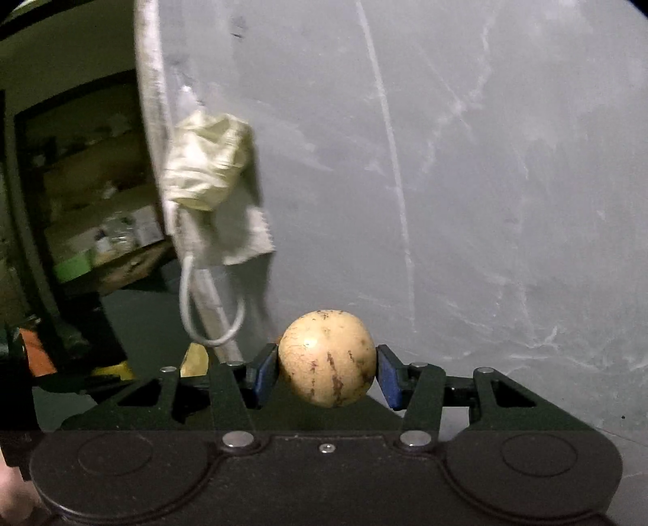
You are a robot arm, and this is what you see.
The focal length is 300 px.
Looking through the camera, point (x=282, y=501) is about 0.04 m away.
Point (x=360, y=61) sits 0.26 m from the camera.
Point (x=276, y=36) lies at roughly 0.34 m from the camera.
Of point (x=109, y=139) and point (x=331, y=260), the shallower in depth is point (x=331, y=260).
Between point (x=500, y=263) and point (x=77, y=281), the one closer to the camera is point (x=500, y=263).
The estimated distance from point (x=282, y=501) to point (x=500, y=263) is 0.25 m.
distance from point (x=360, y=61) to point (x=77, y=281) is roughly 2.07 m
